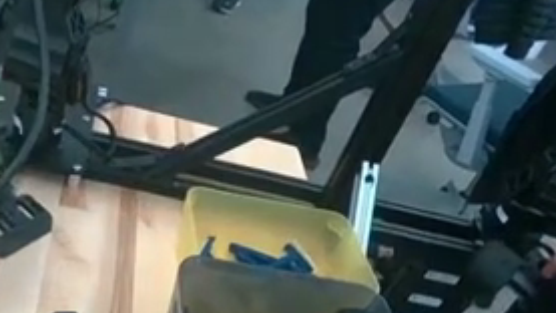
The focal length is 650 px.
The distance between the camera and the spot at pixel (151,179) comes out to 745 mm.
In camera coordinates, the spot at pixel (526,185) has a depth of 859 mm.
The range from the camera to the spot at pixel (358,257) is 684 mm.
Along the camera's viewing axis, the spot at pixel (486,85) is 2234 mm out.
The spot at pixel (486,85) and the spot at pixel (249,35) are 1629 mm apart.
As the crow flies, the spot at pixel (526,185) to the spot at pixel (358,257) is 287 mm.
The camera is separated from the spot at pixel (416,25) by 682 mm.
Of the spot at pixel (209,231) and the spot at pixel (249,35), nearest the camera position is the spot at pixel (209,231).
